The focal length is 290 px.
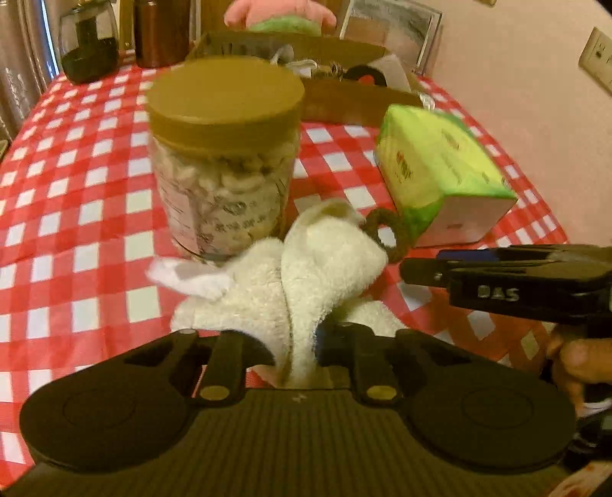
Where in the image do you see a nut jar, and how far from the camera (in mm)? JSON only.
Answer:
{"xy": [222, 152], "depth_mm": 132}

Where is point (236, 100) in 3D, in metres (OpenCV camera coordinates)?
(-0.031, -0.072, 0.129)

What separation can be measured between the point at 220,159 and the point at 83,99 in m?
0.44

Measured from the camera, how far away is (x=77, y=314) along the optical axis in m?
0.17

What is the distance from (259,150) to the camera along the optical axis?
5.53 inches

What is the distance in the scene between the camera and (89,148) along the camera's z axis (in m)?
0.28

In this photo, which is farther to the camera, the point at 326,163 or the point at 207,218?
the point at 326,163

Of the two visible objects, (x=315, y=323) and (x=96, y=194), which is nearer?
(x=315, y=323)

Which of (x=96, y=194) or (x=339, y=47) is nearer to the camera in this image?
(x=96, y=194)

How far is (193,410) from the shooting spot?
5.3 centimetres

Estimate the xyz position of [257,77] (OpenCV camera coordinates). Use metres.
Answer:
(-0.024, -0.098, 0.148)

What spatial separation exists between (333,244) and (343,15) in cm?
60.0

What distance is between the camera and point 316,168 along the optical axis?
30.1 cm

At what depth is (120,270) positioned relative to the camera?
205mm

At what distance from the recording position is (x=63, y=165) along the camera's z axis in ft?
0.84

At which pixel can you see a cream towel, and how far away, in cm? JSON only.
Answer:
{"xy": [325, 267], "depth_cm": 15.2}

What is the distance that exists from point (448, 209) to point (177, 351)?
214 mm

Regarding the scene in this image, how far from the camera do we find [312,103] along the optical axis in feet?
1.07

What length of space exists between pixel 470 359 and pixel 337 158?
0.918ft
